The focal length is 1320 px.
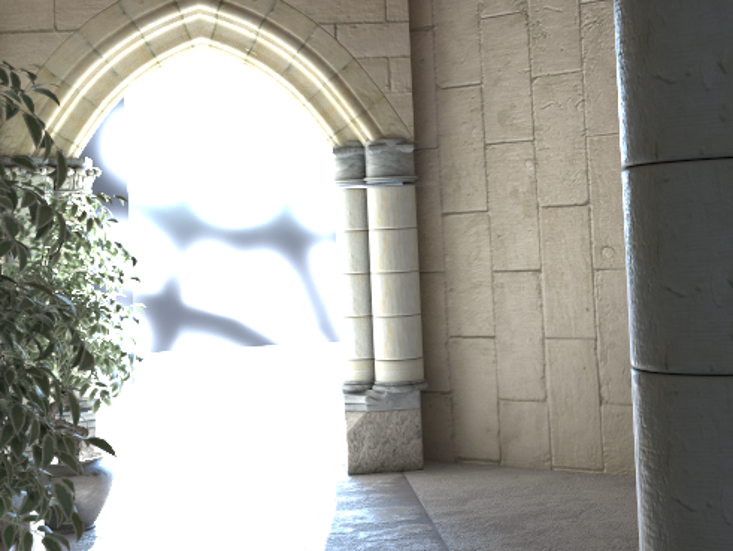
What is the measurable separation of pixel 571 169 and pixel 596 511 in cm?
182

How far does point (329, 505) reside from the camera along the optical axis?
625 centimetres

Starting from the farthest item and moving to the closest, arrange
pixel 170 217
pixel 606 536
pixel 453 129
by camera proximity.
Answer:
pixel 170 217
pixel 453 129
pixel 606 536

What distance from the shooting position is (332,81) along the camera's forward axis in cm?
699

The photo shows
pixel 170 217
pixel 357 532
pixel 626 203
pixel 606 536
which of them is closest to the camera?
pixel 626 203

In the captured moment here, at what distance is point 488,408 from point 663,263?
570cm

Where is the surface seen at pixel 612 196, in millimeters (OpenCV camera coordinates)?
(1229, -394, 6521)

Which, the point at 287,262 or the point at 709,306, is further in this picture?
the point at 287,262

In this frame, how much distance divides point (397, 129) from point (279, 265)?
6.88ft

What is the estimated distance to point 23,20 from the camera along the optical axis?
687 cm

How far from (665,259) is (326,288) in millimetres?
7489

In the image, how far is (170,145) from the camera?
28.8 feet

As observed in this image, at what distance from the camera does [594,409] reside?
21.8 feet

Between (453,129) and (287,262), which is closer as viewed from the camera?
(453,129)

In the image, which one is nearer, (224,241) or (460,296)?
(460,296)

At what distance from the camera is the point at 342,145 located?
23.5ft

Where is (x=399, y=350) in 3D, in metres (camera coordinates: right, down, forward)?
(0.18, 0.39, 7.03)

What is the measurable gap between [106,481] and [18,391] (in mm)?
3394

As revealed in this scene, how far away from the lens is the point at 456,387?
7208mm

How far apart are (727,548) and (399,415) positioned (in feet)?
18.6

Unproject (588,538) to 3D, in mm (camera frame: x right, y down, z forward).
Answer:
(888, 1047, 5262)

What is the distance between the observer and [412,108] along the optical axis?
24.0 ft

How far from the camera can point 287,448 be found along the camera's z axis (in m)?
8.08
